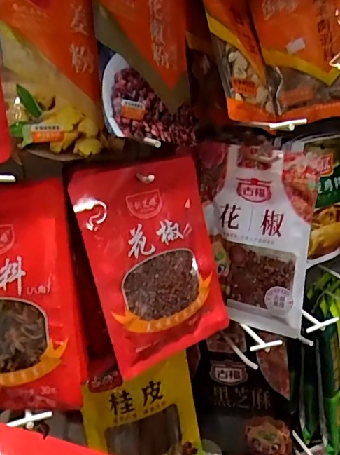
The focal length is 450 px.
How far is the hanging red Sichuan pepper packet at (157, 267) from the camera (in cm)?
47.4
